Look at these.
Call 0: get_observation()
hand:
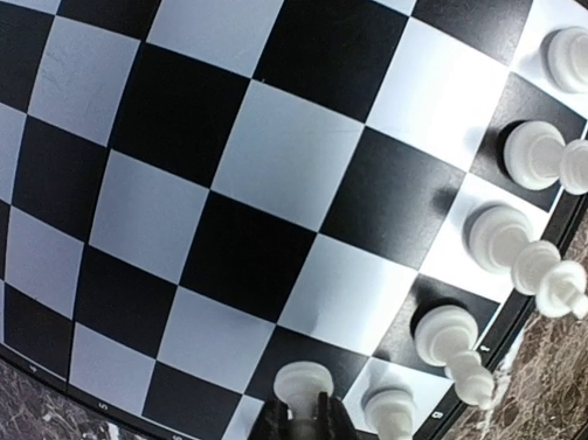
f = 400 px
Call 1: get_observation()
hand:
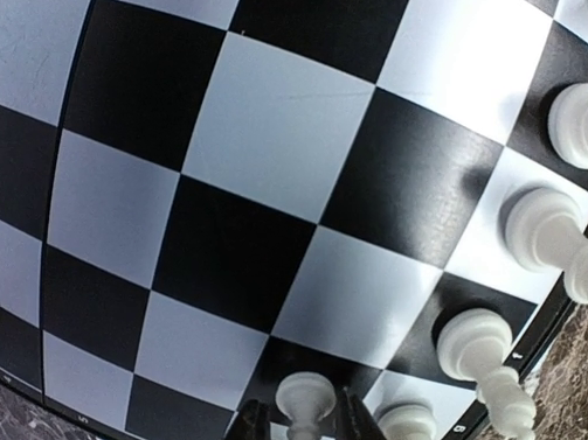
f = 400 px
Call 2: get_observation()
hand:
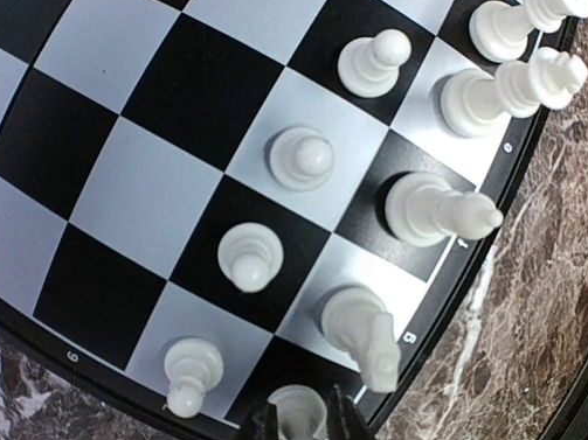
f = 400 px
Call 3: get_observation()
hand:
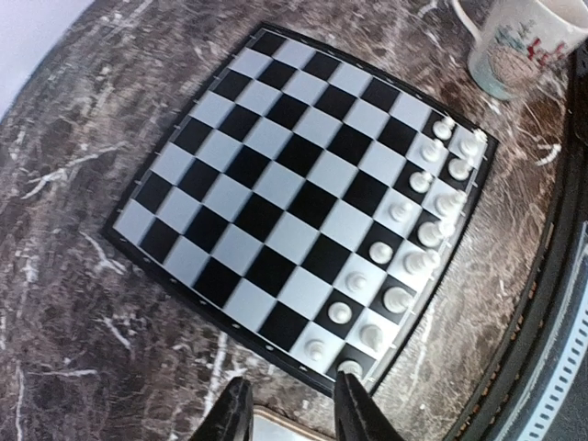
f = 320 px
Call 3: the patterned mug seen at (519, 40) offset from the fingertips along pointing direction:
180 millimetres
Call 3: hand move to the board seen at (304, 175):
right 12 millimetres, up 16 millimetres, forward 190 millimetres
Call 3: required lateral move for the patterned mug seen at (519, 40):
right
